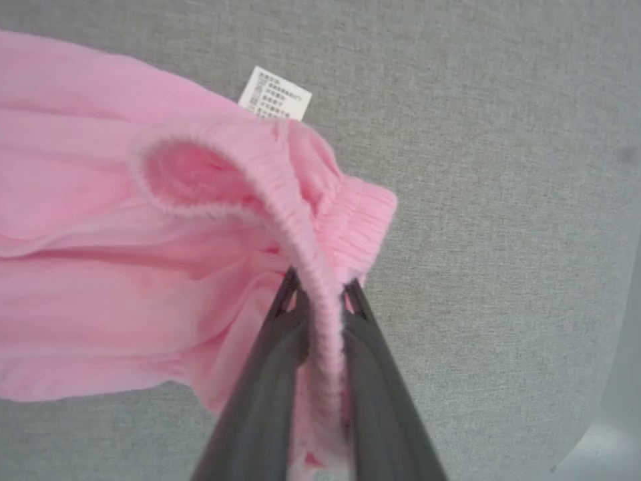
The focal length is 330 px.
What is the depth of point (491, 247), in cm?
17.8
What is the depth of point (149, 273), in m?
0.129
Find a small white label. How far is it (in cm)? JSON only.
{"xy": [275, 95], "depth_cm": 14.0}
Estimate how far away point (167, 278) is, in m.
0.131
